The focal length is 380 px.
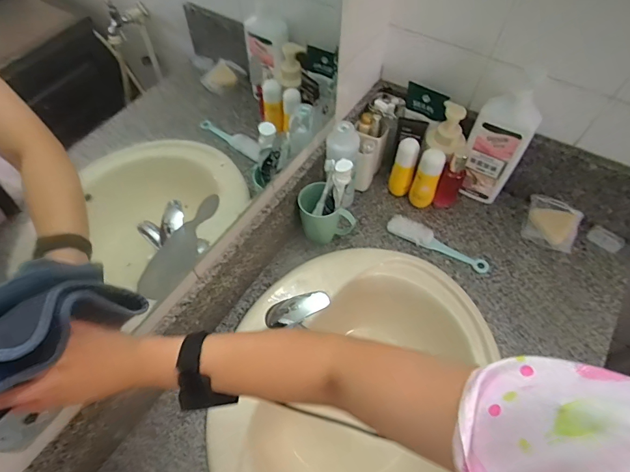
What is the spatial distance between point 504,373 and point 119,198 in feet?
2.848

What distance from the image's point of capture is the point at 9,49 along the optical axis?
39.81 inches

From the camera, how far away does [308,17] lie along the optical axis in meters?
0.831

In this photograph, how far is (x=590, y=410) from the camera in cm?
20.2

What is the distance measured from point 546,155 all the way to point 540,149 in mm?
18

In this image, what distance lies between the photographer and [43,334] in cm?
32.5

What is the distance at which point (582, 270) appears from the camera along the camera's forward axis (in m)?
0.754

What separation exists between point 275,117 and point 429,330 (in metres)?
0.553

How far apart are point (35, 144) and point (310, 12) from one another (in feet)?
1.978

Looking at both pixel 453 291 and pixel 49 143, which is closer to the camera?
pixel 49 143

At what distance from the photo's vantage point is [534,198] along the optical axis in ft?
2.639

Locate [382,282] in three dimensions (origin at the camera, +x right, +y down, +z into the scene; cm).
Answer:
(12.8, 8.9, 73.6)

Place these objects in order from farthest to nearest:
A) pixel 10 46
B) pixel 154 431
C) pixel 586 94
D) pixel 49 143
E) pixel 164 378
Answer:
1. pixel 10 46
2. pixel 586 94
3. pixel 154 431
4. pixel 49 143
5. pixel 164 378

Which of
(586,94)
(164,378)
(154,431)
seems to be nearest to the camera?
(164,378)

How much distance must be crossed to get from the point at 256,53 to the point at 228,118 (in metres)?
0.178

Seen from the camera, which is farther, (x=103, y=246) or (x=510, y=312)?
(x=103, y=246)

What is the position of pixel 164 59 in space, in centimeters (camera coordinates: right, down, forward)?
(-48.6, -57.1, 119.5)

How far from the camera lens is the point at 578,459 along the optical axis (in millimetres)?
197

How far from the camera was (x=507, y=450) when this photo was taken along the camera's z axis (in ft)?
0.746

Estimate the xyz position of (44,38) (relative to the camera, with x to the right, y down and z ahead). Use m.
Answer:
(-0.770, -0.561, 1.032)

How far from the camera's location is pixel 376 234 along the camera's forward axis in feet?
2.641

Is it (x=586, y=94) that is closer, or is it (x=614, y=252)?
(x=586, y=94)

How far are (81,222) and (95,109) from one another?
899 mm
